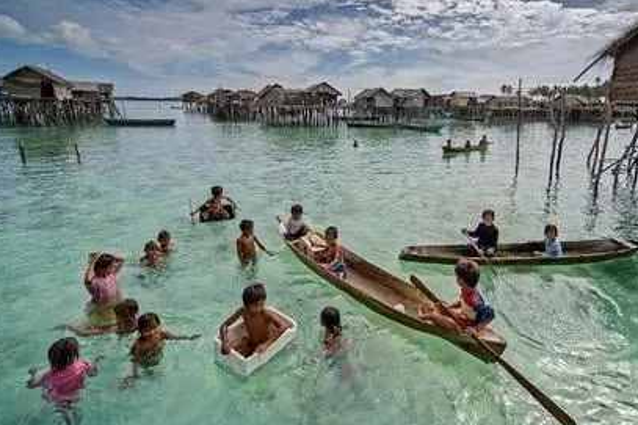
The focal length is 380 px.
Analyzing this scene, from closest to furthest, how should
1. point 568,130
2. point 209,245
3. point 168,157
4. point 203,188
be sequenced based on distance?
point 209,245, point 203,188, point 168,157, point 568,130

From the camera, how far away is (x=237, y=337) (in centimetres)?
644

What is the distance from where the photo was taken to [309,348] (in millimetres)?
6695

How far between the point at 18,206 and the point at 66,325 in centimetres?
1090

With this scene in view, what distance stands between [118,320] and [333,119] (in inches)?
2282

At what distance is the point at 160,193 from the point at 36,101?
45.6 metres

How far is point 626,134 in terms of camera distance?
48.6m

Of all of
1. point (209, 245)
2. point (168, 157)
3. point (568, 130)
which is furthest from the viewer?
point (568, 130)

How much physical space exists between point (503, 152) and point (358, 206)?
2228cm

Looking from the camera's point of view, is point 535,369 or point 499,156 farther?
point 499,156

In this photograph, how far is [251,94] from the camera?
2823 inches

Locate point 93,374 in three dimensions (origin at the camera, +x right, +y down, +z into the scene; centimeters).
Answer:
(-300, 217, 633)

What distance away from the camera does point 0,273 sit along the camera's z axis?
10.5 metres

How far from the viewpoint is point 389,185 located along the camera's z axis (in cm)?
1898

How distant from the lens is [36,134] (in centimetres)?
4596

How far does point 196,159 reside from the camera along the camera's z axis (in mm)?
28606

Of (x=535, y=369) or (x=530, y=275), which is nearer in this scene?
(x=535, y=369)

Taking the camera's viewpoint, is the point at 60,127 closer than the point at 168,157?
No

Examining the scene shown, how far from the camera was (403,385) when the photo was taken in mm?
5732

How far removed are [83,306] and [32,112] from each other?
5637cm

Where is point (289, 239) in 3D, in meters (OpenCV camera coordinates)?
(-0.66, 0.64, 10.62)

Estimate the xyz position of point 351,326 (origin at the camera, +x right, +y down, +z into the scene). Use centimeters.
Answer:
(69, 205, 727)

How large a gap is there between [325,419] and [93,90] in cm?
6599
